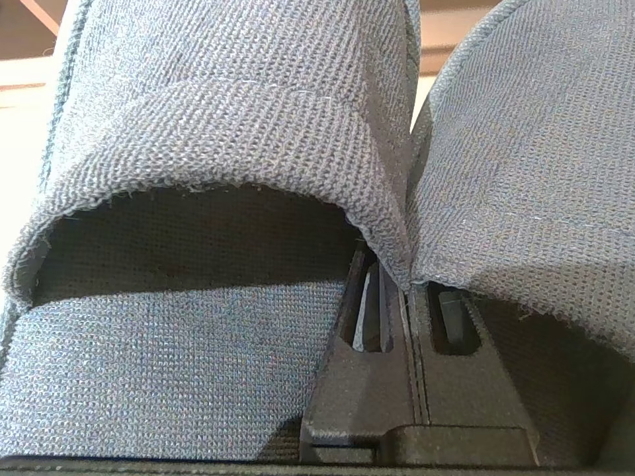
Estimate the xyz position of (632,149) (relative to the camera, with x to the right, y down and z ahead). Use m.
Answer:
(0.088, -0.025, 0.111)

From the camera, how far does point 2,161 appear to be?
0.832 metres

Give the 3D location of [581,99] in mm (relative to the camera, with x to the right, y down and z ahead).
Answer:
(79, -42, 121)

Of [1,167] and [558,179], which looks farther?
[1,167]

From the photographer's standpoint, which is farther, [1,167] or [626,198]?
[1,167]

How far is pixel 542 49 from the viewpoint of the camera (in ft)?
0.439

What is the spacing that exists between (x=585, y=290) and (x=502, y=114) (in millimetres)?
61

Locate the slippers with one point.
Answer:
(226, 131)

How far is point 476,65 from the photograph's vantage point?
0.144 m

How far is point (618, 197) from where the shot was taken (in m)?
0.104

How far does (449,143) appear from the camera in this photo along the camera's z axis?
130 mm

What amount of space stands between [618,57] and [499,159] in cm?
5.6

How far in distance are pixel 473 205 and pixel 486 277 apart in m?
0.023

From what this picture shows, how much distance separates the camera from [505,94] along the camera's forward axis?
0.131m

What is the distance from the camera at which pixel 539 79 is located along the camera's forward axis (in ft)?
0.423

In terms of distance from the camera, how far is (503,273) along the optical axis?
0.098m
